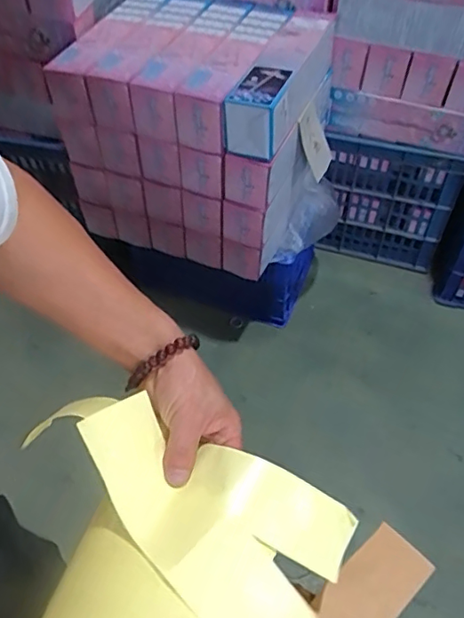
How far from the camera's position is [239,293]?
1.562 meters

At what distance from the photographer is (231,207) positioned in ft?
3.816

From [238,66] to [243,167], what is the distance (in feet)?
0.715

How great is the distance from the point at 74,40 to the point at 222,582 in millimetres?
1213

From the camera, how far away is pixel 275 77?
1.055 metres

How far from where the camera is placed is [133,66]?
43.10 inches

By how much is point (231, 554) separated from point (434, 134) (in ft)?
4.353

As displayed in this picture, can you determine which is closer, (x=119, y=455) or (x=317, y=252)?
(x=119, y=455)

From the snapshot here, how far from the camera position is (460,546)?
3.951 feet

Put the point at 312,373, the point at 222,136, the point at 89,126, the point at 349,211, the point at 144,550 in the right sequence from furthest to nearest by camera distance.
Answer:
the point at 349,211
the point at 312,373
the point at 89,126
the point at 222,136
the point at 144,550

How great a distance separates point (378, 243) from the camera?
1.737 meters

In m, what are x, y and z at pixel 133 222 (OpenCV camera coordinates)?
(-0.252, -0.222, 1.360)

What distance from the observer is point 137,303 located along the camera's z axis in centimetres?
43.7

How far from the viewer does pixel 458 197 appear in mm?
1499

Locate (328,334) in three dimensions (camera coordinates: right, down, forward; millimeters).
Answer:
(288, 76, 1582)

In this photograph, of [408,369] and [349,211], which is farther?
[349,211]

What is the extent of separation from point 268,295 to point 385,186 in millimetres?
483

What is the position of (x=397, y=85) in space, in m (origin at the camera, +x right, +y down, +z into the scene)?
(0.413, -0.557, 1.336)

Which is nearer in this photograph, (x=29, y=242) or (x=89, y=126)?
(x=29, y=242)

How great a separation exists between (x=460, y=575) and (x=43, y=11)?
1.532 metres

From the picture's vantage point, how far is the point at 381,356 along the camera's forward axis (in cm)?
152.4

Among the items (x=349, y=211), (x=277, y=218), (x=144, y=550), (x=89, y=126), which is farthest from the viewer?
(x=349, y=211)

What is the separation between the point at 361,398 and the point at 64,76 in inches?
42.19
